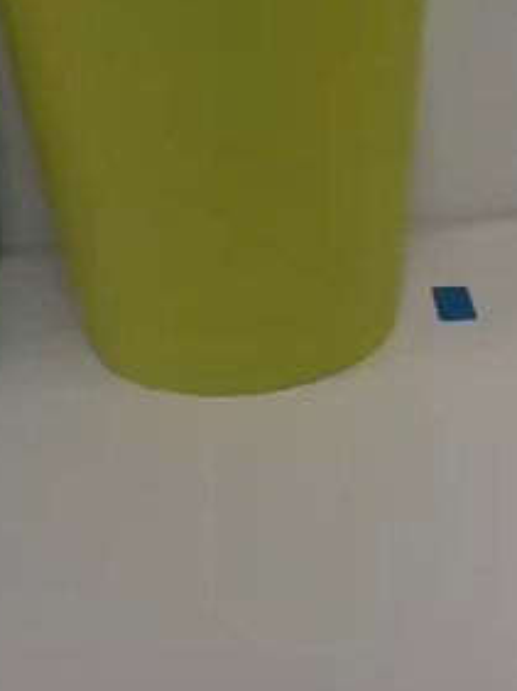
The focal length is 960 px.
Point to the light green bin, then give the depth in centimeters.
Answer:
(216, 118), 35.6 centimeters

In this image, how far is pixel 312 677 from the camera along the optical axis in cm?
28.8

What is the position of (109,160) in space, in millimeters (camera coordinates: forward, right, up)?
(374, -59, 73)

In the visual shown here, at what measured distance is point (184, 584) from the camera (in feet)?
1.069

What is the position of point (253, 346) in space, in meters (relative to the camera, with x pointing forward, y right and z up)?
(0.413, -0.002, 0.000)

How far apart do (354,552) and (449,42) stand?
0.317 metres

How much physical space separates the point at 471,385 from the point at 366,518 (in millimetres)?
98

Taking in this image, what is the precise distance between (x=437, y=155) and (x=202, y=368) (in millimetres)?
228

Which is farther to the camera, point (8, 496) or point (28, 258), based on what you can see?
point (28, 258)

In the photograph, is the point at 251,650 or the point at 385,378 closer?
the point at 251,650

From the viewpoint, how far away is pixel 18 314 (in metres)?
0.509

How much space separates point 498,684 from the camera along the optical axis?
281mm

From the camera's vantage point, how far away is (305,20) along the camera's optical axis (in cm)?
34.1

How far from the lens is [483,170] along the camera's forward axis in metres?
0.567

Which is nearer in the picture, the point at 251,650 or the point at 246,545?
the point at 251,650

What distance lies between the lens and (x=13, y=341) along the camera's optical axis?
48.5 centimetres

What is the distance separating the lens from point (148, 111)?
356mm

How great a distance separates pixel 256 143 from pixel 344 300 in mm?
87
